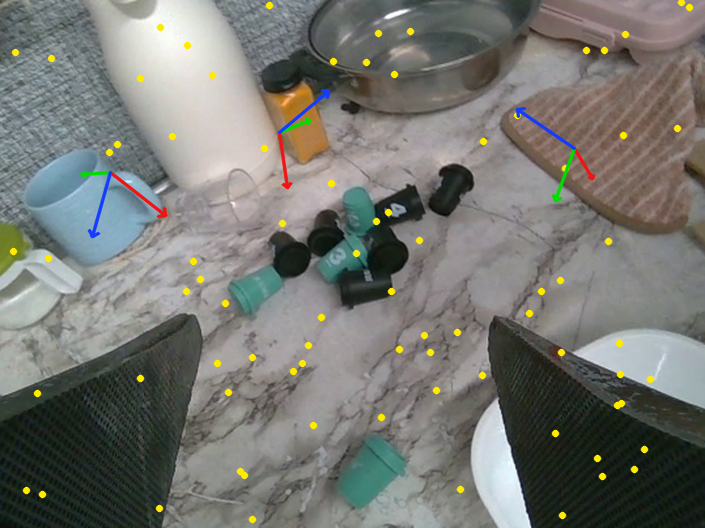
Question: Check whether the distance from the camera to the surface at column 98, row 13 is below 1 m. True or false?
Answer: true

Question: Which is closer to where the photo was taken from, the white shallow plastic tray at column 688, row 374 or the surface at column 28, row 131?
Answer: white shallow plastic tray at column 688, row 374

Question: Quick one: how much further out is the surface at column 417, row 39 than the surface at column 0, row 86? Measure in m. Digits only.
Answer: 0.158

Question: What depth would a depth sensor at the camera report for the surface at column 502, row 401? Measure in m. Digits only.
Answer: 0.136

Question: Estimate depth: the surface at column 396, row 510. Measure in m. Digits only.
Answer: 0.341

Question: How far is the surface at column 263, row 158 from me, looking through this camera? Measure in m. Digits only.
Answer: 0.564

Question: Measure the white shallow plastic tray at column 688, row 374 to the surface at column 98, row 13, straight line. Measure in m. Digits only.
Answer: 0.517

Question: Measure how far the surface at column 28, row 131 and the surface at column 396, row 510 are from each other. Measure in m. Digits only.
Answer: 0.542

